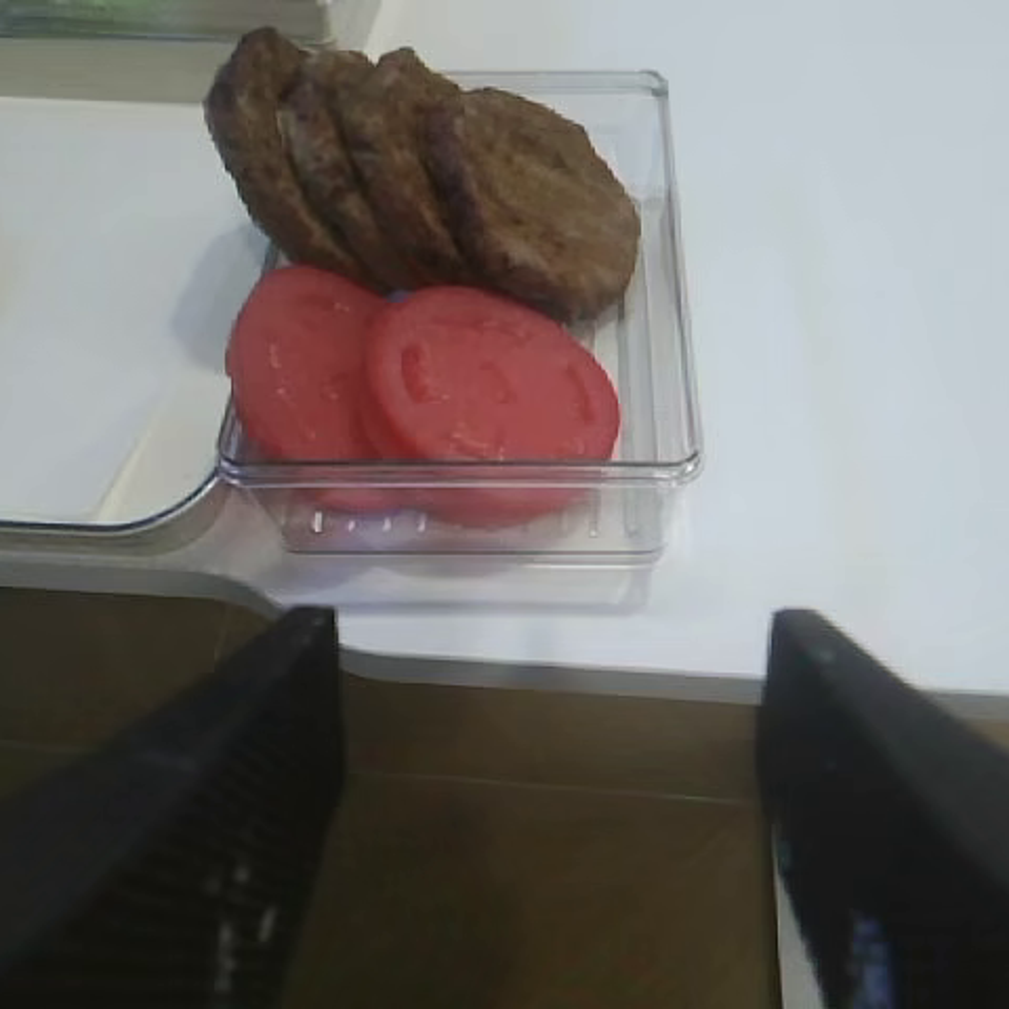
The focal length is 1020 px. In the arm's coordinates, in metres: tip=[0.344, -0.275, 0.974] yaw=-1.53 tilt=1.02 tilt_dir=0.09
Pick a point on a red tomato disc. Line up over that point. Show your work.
Red tomato disc: pixel (301, 331)
Where the gripper would land: (592, 968)
Gap right in the image ≈ -0.083 m
Gap up in the image ≈ 0.165 m
Image right, in the arm's axes = (cos(yaw), sin(yaw)) = (cos(-1.53), sin(-1.53)) = (0.041, -0.999)
Image up, in the arm's axes = (-sin(yaw), cos(yaw)) = (0.999, 0.041)
Move = gap right × image right + gap up × image up = -0.083 × (0.041, -0.999) + 0.165 × (0.999, 0.041) = (0.161, 0.090) m
Target = tip + move = (0.344, -0.275) + (0.161, 0.090) = (0.505, -0.185) m
Distance to move = √(0.161² + 0.090²) = 0.184 m
Already lined up (within 0.02 m)? 0.184 ≥ 0.02, so no
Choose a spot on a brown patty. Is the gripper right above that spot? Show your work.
Brown patty: pixel (543, 219)
Where the gripper would land: (592, 968)
Gap right in the image ≈ -0.013 m
Gap up in the image ≈ 0.232 m
Image right, in the arm's axes = (cos(yaw), sin(yaw)) = (cos(-1.53), sin(-1.53)) = (0.041, -0.999)
Image up, in the arm's axes = (-sin(yaw), cos(yaw)) = (0.999, 0.041)
Move = gap right × image right + gap up × image up = -0.013 × (0.041, -0.999) + 0.232 × (0.999, 0.041) = (0.231, 0.022) m
Target = tip + move = (0.344, -0.275) + (0.231, 0.022) = (0.575, -0.253) m
Distance to move = √(0.231² + 0.022²) = 0.232 m
Lined up (within 0.02 m)? 0.232 ≥ 0.02, so no
